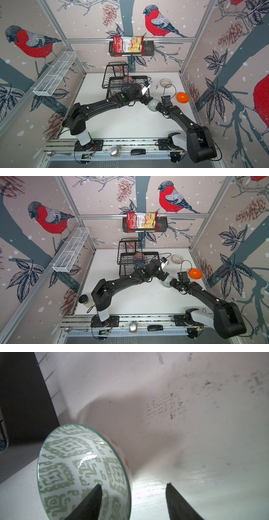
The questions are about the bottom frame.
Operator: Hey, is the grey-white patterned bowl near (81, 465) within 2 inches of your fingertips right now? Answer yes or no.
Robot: No
